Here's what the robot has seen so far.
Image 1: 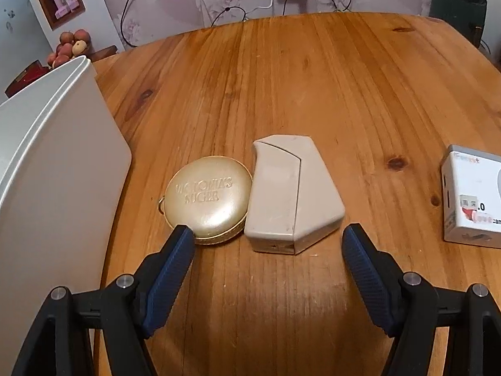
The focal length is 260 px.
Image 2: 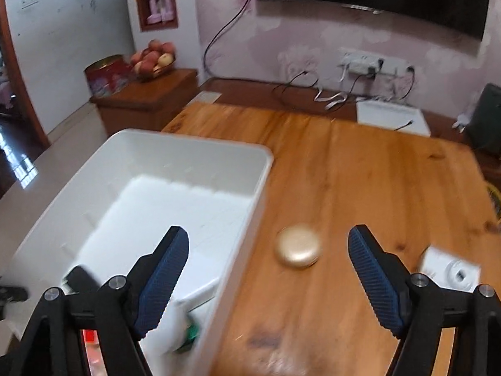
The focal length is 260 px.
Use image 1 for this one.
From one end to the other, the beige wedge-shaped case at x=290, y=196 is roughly 6.4 cm.
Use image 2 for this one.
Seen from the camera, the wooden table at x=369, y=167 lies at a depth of 40.6 cm.
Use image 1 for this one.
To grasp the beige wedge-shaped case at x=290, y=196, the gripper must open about 4.4 cm.
